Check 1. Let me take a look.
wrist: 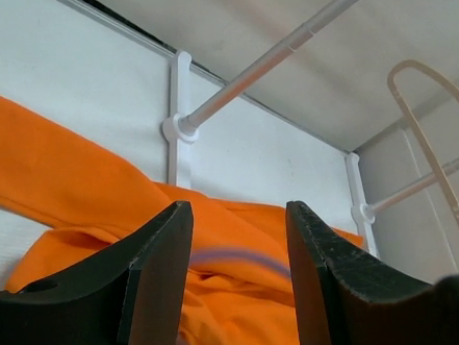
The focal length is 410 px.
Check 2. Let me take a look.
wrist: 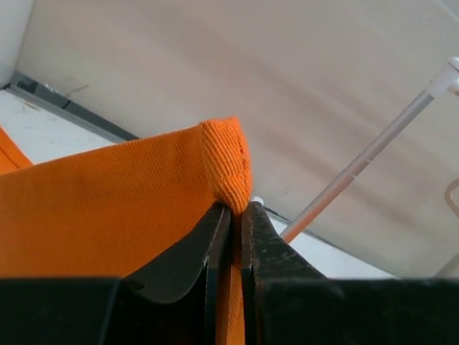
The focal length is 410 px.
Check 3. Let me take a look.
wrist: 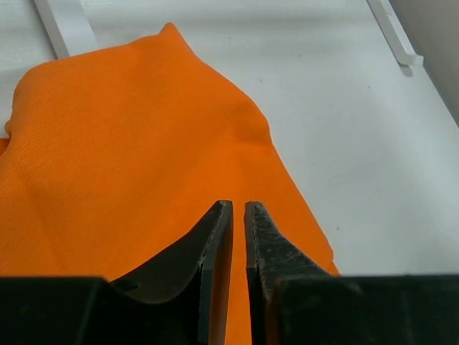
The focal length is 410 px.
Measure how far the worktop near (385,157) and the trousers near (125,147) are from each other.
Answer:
36.5 cm
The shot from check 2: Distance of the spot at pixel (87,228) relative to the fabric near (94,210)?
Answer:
0.9 cm
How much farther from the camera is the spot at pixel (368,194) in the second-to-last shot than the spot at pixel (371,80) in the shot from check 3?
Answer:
38.9 cm
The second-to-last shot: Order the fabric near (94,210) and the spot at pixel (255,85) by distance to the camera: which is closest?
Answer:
the fabric near (94,210)
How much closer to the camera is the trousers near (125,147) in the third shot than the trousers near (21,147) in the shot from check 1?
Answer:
21.0 cm
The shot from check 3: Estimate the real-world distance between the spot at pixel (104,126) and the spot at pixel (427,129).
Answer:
50.4 cm
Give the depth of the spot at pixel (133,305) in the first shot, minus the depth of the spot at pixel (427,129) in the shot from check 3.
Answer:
-51.8 cm
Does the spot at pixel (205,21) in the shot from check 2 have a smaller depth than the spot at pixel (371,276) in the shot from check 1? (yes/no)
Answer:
no
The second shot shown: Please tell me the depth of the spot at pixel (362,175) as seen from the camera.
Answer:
93.3 cm
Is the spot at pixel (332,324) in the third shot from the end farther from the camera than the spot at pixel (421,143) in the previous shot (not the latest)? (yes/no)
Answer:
no
